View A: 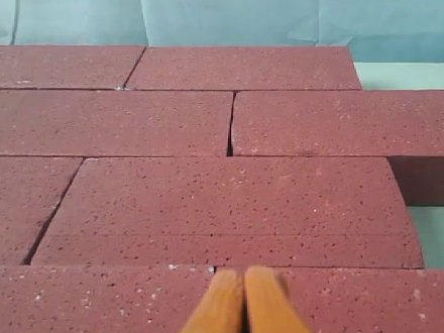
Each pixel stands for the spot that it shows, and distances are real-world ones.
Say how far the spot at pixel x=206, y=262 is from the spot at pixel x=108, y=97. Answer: Approximately 9.7 inches.
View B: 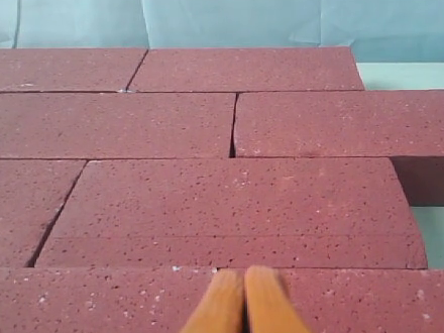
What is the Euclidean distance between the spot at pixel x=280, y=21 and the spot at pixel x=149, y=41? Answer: Approximately 7.4 inches.
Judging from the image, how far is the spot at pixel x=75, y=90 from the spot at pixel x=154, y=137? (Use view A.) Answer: Approximately 5.1 inches.
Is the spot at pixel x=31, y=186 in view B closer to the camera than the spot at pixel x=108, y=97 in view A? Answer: Yes.
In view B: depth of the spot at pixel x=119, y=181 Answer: Approximately 14.7 inches.
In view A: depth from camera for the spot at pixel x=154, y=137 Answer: Approximately 16.6 inches.
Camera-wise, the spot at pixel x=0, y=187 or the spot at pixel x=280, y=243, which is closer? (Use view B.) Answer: The spot at pixel x=280, y=243.
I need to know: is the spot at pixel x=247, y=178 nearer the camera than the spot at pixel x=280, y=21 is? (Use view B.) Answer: Yes.
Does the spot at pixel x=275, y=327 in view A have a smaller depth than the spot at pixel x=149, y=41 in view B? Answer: Yes.
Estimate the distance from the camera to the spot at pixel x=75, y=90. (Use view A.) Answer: Approximately 19.7 inches.
